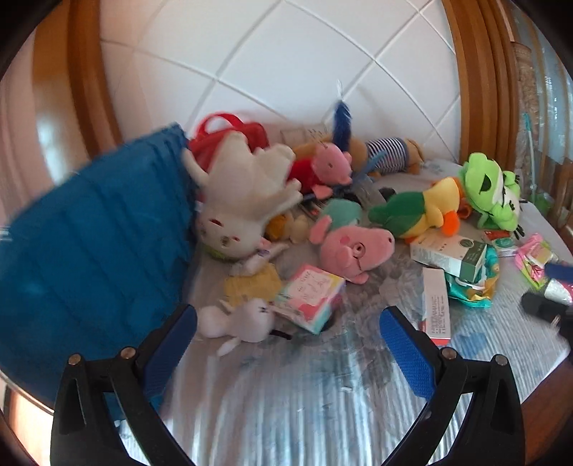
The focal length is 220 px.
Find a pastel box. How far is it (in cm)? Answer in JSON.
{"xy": [310, 296], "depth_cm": 28.2}
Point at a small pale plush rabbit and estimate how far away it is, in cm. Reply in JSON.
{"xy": [238, 322], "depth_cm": 29.2}
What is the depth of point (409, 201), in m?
0.36
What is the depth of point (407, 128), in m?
0.75
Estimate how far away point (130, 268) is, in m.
0.21
